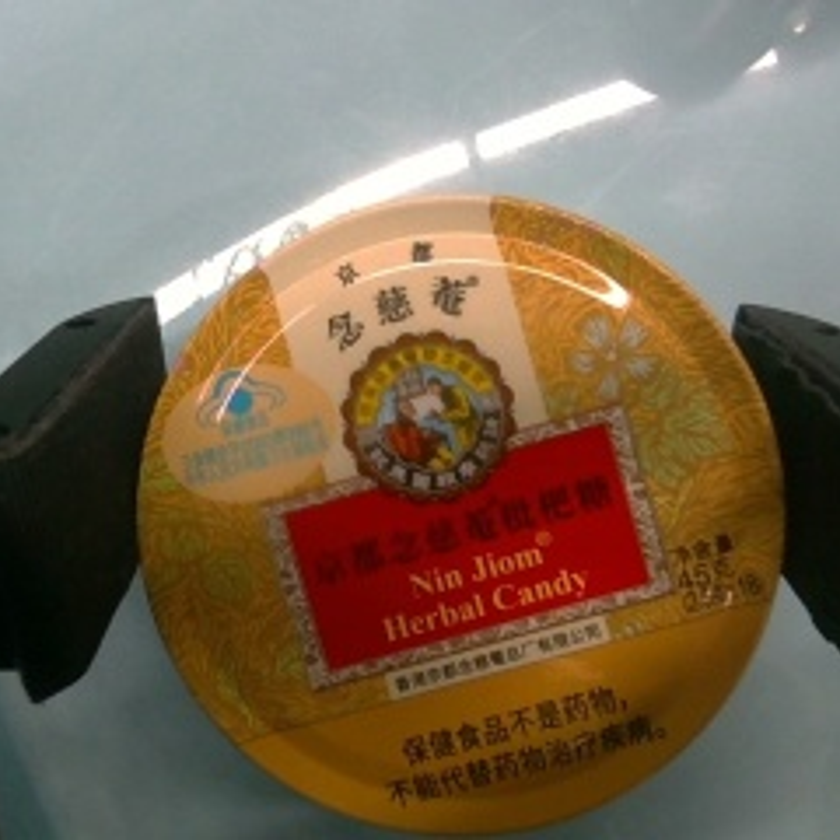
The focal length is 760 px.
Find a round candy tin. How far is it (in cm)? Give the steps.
Pixel: (460, 481)
Edge pixels: (141, 514), (782, 514)
Span in pixels = 782 - 141 = 641 px
Physical span ≈ 6.3 cm
Distance from the camera = focal length · physical span / span in pixels = 760 · 6.3 / 641 = 7.5 cm
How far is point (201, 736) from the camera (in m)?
0.108
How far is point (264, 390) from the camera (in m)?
0.074
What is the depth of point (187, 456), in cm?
7.5
